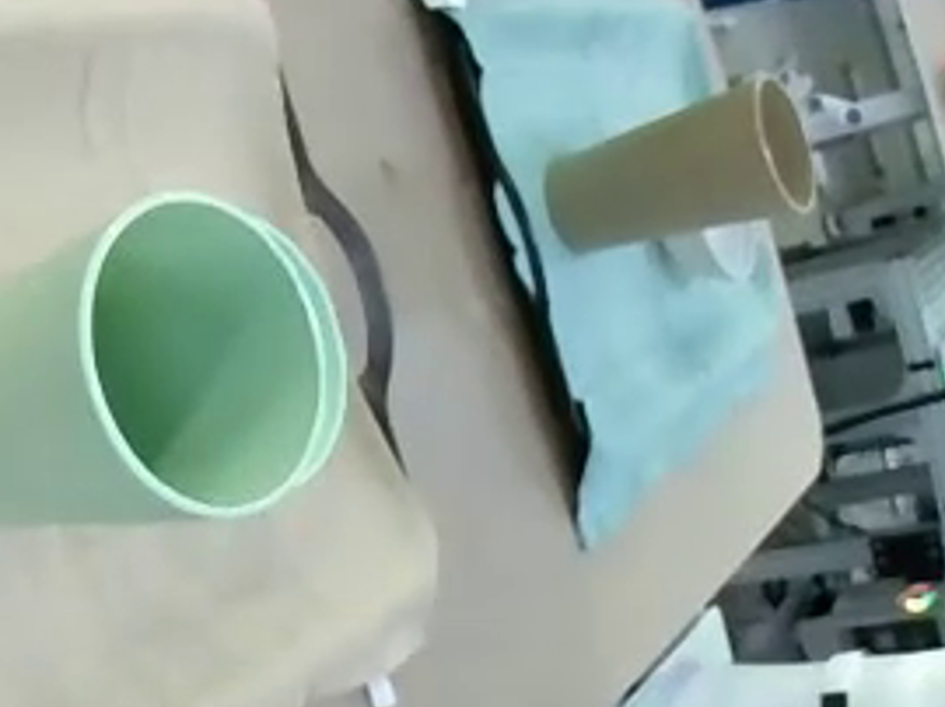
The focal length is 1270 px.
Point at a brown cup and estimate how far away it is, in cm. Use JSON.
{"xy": [719, 162], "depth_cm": 72.7}
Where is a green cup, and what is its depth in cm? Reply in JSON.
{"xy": [138, 376], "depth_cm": 38.4}
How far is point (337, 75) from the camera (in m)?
0.671
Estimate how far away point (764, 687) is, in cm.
108.3
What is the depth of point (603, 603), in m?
0.790
